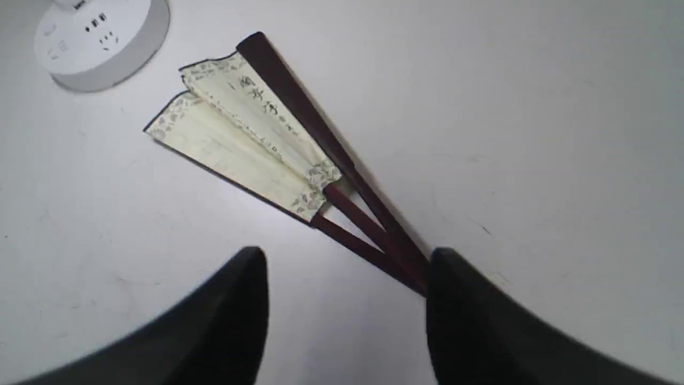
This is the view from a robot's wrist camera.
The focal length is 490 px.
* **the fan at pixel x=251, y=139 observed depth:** 43 centimetres.
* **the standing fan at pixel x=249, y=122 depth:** Not in this picture.
